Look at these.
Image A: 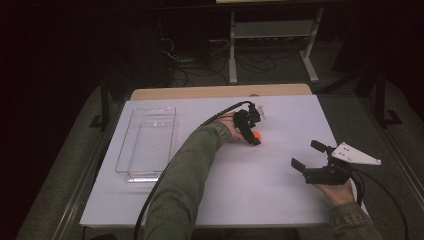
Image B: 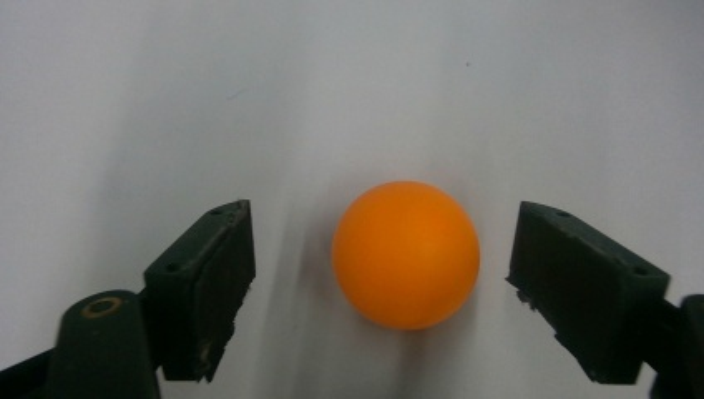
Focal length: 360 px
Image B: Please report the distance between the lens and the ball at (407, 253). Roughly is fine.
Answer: about 85 mm
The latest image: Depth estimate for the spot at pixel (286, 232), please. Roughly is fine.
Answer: about 125 mm
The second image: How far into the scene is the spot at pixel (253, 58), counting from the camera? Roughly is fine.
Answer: about 138 mm
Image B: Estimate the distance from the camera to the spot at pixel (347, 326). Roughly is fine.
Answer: about 119 mm
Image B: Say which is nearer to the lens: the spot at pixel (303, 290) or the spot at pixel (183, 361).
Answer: the spot at pixel (183, 361)
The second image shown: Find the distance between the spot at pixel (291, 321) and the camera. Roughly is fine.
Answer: about 119 mm
